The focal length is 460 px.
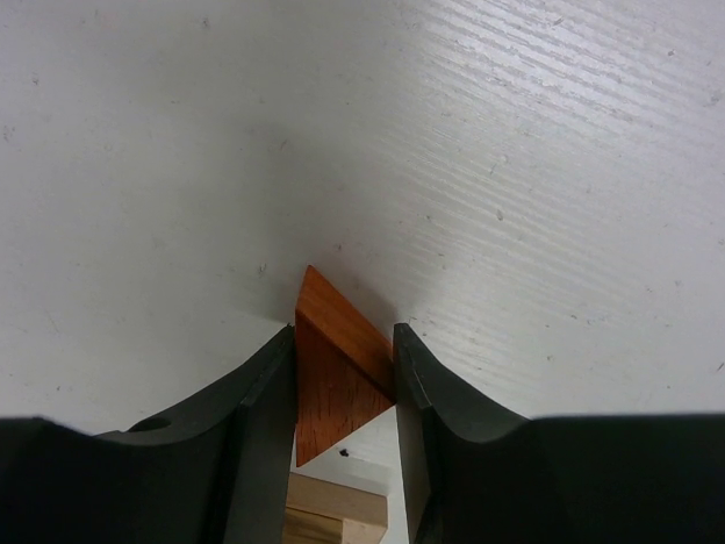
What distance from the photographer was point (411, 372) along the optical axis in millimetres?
101

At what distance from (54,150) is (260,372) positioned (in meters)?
0.093

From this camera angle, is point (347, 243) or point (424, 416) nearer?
point (424, 416)

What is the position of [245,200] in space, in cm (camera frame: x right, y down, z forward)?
(-3.5, -2.1, 13.6)

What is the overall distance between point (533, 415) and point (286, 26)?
152 millimetres

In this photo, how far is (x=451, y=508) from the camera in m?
0.061

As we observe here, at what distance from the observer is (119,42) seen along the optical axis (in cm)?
11.9

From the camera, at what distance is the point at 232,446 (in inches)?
2.86

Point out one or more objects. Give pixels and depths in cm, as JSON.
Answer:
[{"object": "red wedge", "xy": [339, 370], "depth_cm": 13.0}]

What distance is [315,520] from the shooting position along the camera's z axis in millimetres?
173

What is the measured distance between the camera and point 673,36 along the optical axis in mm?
114

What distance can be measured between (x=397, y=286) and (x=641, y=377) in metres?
0.094

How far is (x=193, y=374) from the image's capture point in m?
0.166

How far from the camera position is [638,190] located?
131 millimetres

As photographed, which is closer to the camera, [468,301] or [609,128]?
[609,128]

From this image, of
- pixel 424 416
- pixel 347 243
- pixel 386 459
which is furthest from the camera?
pixel 386 459

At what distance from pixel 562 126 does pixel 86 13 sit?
12.8cm

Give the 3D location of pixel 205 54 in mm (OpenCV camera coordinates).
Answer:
(-41, -57, 119)
